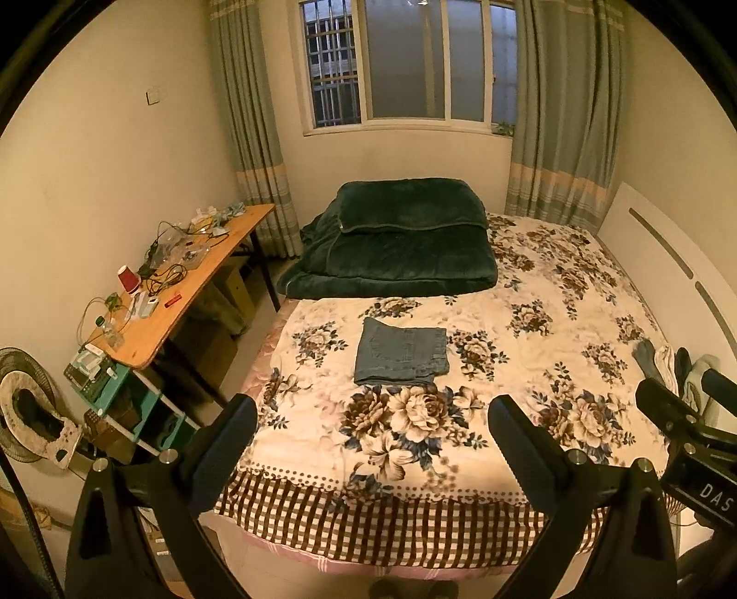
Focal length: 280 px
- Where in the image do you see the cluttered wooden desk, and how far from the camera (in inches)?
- [184, 286], 37.6 in
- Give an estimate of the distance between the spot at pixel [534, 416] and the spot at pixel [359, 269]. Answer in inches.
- It comes to 32.0 in.
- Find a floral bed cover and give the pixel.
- [529, 349]
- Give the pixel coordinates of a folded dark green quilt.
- [395, 240]
